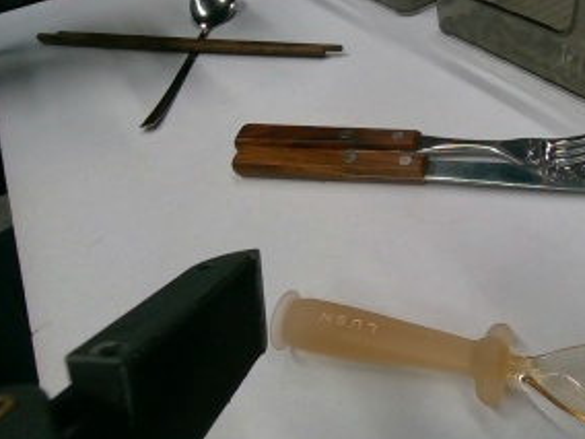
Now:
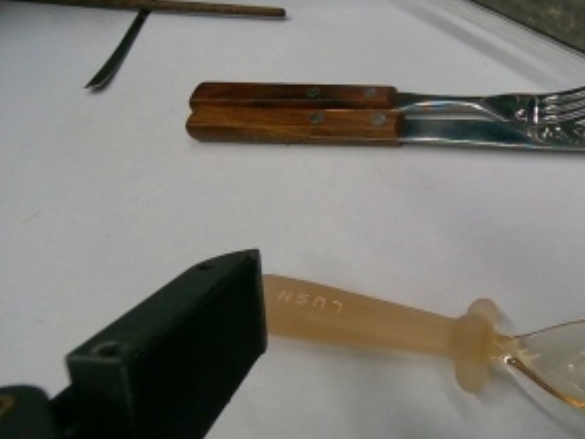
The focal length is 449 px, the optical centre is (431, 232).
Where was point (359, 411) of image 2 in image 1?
[389, 421]
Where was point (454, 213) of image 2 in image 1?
[473, 246]
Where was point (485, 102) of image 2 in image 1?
[501, 145]
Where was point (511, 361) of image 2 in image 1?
[525, 379]
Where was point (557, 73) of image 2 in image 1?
[566, 119]
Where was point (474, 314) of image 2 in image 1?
[492, 336]
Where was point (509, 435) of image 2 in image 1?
out of view
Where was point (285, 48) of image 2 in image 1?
[318, 92]
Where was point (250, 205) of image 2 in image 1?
[289, 235]
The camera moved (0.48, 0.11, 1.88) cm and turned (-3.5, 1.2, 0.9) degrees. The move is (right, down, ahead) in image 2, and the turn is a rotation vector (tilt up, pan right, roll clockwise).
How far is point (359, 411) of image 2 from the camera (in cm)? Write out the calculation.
Same point in image 1: (389, 421)
Lens distortion: small
Without the rotation = (389, 421) rotated by (3.5, -1.2, -0.9) degrees = (383, 391)
Disparity in x = 383 − 359 = 24 px
Pixels from centre = 383 − 431 = -48 px
Depth = (focal length × move right − pixels from centre × move ahead) ÷ disparity = (449 × 0.48 − (-48) × 1.88) ÷ 24 = (215.52 − (-90.24)) ÷ 24 = 305.76 ÷ 24 = 12.7 cm
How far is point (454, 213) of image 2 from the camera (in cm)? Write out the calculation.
Same point in image 1: (473, 246)
Lens distortion: small
Without the rotation = (473, 246) rotated by (3.5, -1.2, -0.9) degrees = (464, 218)
Disparity in x = 464 − 454 = 10 px
Pixels from centre = 464 − 431 = 33 px
Depth = (focal length × move right − pixels from centre × move ahead) ÷ disparity = (449 × 0.48 − 33 × 1.88) ÷ 10 = (215.52 − 62.04) ÷ 10 = 153.48 ÷ 10 = 15.3 cm
